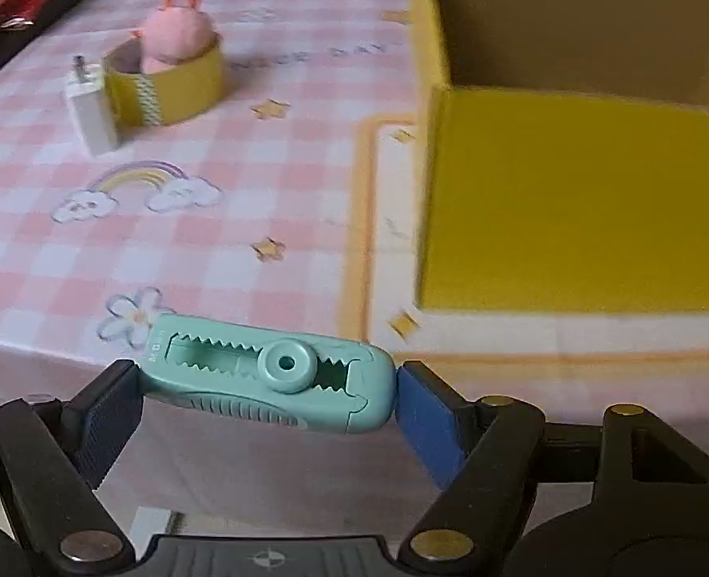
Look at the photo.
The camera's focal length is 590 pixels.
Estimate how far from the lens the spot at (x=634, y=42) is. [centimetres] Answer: About 38.3 centimeters
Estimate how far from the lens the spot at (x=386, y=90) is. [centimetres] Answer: About 43.3 centimeters
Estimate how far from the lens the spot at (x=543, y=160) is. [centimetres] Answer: About 21.9 centimeters
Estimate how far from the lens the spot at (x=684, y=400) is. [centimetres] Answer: About 25.1 centimeters
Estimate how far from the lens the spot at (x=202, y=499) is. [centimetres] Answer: About 33.6 centimeters
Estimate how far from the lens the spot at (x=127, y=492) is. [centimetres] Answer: About 34.6 centimeters
